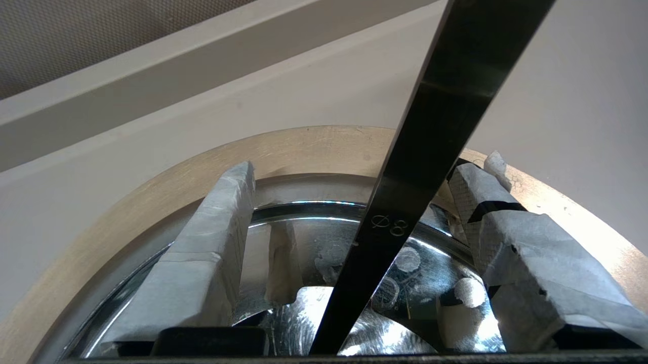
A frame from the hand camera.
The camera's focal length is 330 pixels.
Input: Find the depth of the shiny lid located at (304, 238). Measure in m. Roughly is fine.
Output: About 0.14 m.
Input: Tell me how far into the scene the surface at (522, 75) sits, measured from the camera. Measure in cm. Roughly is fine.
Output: About 15 cm.
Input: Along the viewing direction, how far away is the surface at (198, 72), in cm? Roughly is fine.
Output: About 16 cm.
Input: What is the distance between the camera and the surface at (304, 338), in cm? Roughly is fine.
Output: About 12 cm.
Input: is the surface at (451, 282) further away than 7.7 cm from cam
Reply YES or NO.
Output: YES.
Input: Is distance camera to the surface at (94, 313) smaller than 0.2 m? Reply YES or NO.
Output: YES.
